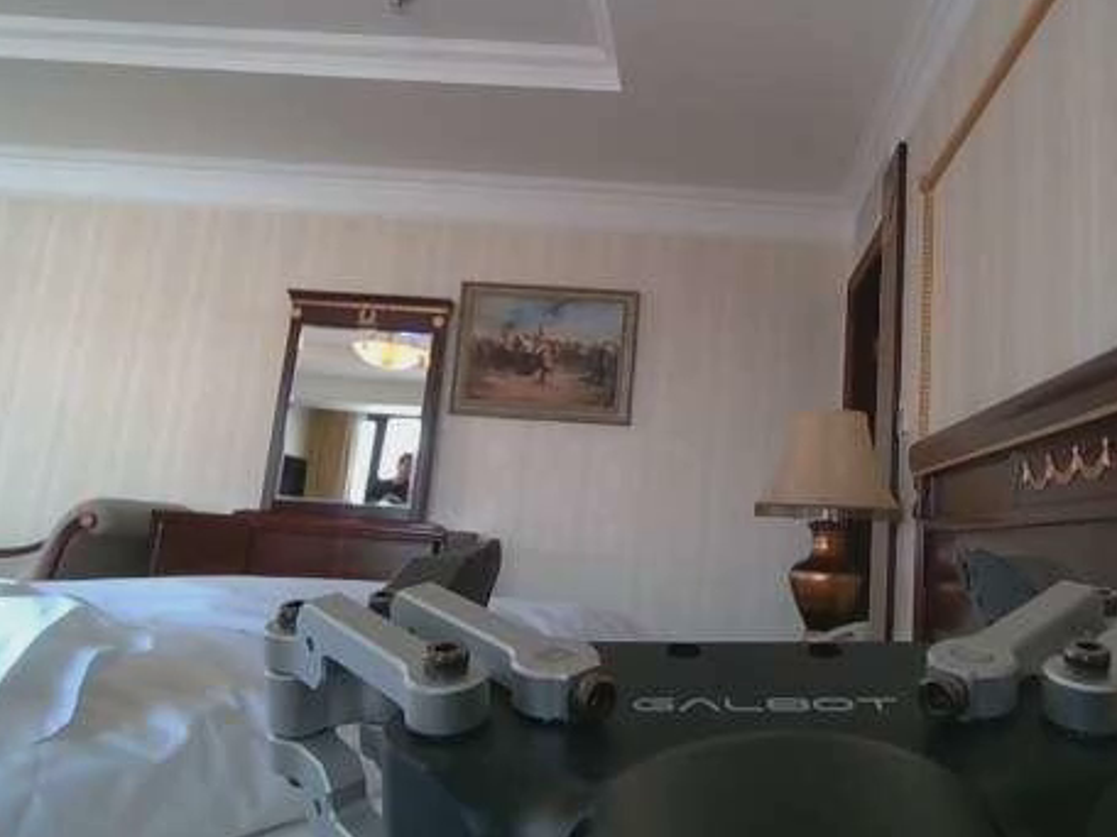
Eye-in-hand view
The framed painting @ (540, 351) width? 0.77 m
